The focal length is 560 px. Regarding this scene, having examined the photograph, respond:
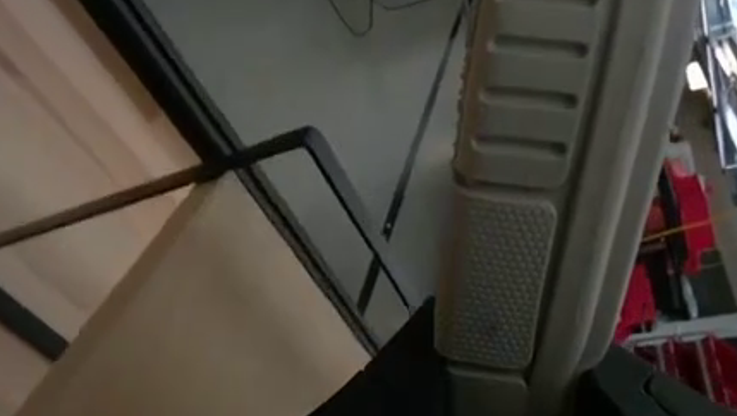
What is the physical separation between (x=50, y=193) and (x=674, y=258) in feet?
9.108

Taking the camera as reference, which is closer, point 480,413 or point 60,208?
point 480,413

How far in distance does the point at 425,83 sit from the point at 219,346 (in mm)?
3329

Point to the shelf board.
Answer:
(164, 353)

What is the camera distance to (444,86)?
364.4 centimetres

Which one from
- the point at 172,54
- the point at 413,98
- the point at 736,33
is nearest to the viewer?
the point at 172,54

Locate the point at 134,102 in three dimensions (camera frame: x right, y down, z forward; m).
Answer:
(-0.139, -0.063, 0.358)

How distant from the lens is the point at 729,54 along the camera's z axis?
381.6 cm

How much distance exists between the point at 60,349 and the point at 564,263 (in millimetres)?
280

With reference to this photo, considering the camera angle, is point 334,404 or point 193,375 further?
point 193,375

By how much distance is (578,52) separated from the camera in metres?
0.066

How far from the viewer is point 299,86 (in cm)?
223.4

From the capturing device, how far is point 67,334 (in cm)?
28.7

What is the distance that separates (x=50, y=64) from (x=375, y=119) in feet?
8.017

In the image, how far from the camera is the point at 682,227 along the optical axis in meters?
2.442

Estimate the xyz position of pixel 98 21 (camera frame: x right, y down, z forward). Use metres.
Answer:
(-0.154, -0.107, 0.347)

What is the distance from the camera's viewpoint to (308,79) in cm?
229.6

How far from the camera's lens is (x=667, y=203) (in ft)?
8.283
